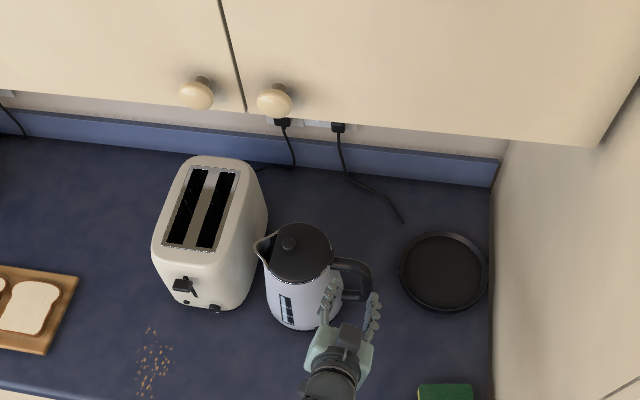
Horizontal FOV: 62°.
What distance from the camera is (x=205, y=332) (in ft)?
3.522

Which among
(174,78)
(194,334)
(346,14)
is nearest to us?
(346,14)

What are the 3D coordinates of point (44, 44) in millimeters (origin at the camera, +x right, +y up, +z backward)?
(-312, 176, -605)

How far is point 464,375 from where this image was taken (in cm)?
100.0

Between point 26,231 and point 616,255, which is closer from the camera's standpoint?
point 616,255

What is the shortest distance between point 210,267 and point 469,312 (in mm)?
517

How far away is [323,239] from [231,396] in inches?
13.81

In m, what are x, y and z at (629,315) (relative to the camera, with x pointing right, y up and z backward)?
(0.275, -0.103, -0.475)

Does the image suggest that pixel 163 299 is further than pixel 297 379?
Yes

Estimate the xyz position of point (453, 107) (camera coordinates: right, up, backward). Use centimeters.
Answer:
(14.3, 9.9, -57.4)

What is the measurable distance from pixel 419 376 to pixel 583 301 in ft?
1.577

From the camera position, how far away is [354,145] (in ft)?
3.921

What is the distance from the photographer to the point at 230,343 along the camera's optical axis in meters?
1.058

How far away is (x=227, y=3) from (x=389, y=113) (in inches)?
8.24

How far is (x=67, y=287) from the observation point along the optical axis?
112.9 centimetres

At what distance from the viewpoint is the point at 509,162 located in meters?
1.084

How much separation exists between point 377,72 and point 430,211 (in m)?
0.690

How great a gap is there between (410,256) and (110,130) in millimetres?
776

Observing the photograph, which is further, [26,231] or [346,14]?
[26,231]

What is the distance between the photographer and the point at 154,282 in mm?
1139

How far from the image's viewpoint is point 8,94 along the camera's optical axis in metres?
1.260

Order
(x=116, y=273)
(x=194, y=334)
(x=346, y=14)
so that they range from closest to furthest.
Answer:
(x=346, y=14) → (x=194, y=334) → (x=116, y=273)

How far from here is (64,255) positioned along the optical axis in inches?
46.75
